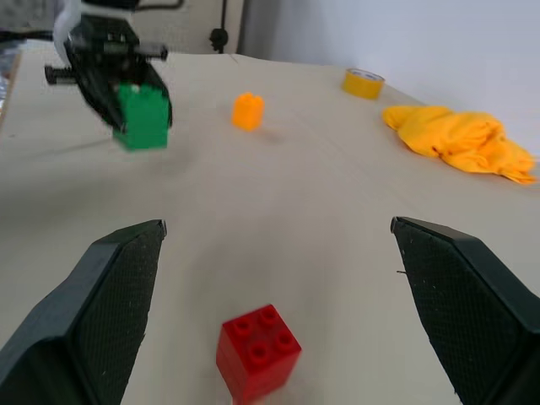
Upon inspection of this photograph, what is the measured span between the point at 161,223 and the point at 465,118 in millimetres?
550

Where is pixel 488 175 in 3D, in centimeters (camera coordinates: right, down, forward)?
(34.2, -4.0, 50.6)

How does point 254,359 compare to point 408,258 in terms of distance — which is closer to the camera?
point 408,258

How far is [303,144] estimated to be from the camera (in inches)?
18.31

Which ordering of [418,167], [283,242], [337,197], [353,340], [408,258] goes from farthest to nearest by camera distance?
1. [418,167]
2. [337,197]
3. [283,242]
4. [353,340]
5. [408,258]

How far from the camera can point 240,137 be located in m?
0.44

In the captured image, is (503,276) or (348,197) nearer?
(503,276)

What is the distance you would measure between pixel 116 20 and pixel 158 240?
0.27 metres

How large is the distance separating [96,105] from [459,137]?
494mm

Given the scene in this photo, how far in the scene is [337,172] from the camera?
1.368 feet

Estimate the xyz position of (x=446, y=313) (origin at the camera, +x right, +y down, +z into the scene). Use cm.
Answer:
(4.1, 2.5, 7.5)

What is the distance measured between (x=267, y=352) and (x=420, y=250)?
111mm

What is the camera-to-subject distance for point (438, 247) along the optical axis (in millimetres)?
79

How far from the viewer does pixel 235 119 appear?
466 millimetres

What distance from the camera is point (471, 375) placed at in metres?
0.07

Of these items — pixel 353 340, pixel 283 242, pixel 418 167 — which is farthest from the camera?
pixel 418 167

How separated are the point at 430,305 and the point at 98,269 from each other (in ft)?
0.25

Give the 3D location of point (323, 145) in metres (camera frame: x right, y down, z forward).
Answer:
(0.082, -0.080, 0.476)

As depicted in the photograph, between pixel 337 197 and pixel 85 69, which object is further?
pixel 337 197

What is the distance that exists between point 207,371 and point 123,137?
7.63 inches

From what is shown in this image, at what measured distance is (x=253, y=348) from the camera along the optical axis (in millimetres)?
170

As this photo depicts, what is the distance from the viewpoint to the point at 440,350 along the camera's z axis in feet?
0.25

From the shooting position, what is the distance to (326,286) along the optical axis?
0.26 metres
